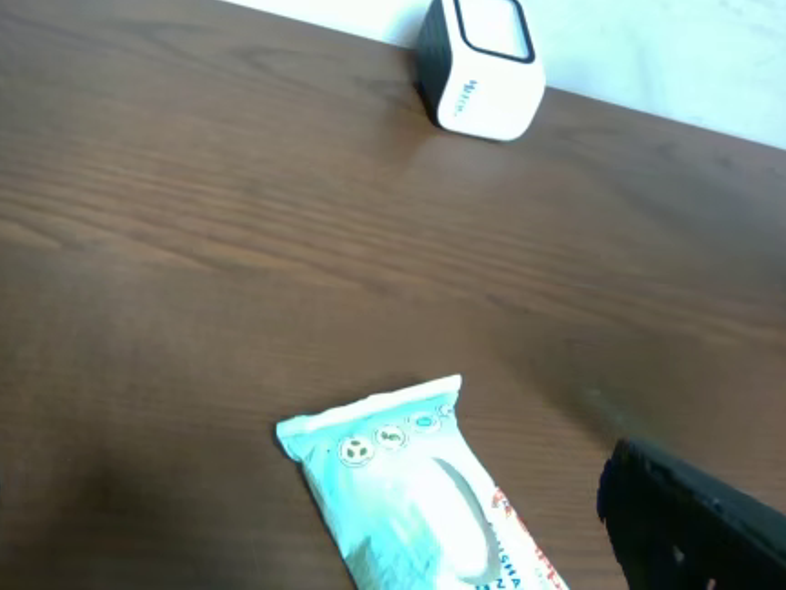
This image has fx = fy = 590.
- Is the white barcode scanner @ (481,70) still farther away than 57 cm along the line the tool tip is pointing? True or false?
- false
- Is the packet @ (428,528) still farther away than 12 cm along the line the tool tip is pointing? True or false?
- false
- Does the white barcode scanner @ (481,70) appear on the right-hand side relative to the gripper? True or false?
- true
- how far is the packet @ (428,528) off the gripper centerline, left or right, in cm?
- right: 4.1 cm
